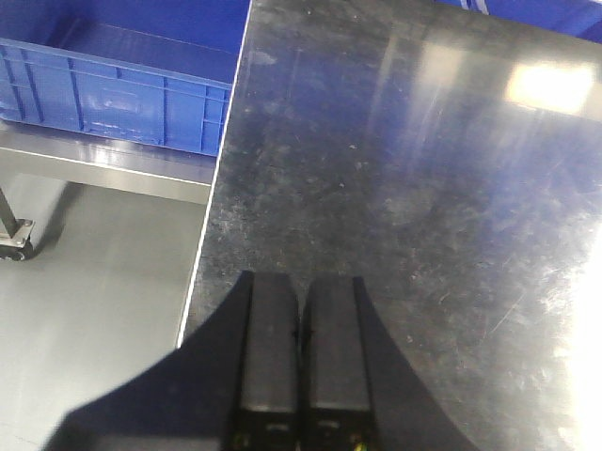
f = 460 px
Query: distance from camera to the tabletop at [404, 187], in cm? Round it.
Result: About 31 cm.
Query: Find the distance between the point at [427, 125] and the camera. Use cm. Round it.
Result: Maybe 36 cm.
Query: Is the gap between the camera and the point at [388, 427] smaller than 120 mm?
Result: Yes
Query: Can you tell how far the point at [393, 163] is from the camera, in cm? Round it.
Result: Maybe 33 cm.
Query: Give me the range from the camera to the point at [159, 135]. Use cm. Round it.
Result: It's 79 cm away.
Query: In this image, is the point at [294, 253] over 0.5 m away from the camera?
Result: No
